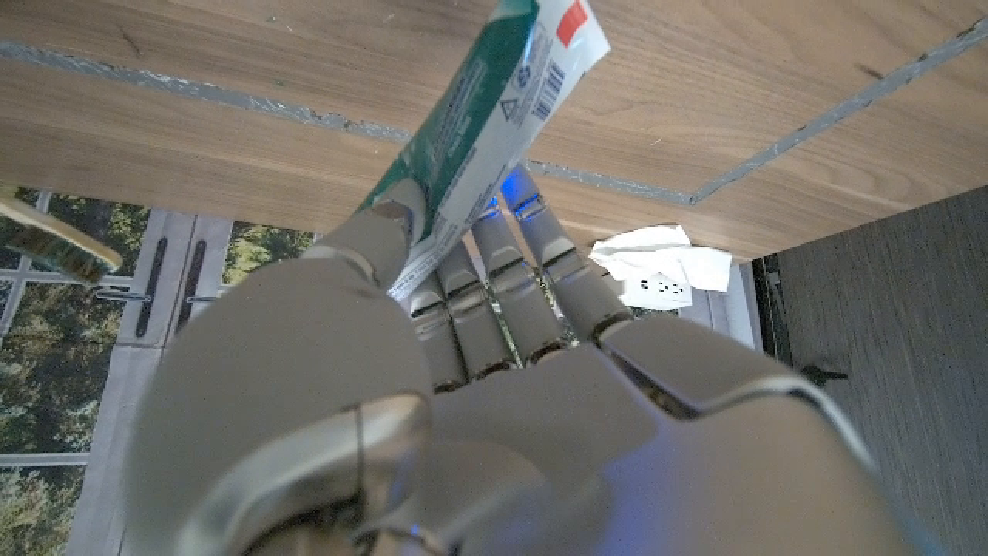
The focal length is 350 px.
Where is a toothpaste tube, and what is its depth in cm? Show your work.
Location: (482, 115)
Edge pixels: (435, 106), (512, 166)
Size in the image = sqrt((512 - 435)^2 + (166 - 106)^2) = 98 px
Real size: about 2.9 cm
Distance = focal length * real size / size in the image = 350 * 2.9 / 98 = 10.4 cm
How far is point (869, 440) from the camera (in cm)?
117.0
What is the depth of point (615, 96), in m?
0.250
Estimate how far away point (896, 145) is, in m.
0.279
